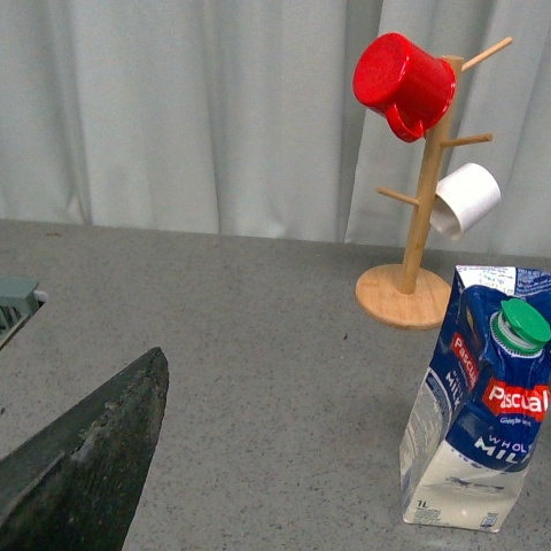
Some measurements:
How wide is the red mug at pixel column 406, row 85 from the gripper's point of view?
Around 9.3 centimeters.
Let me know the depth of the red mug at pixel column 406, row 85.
Around 39.6 centimeters.
